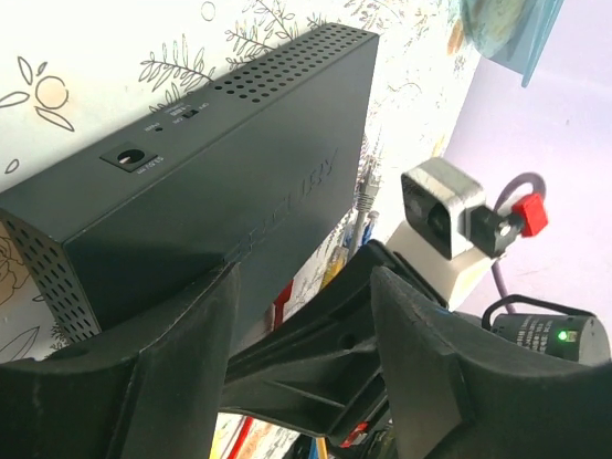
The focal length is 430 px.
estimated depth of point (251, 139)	133 mm
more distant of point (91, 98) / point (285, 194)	point (285, 194)
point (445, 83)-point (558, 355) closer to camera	point (558, 355)
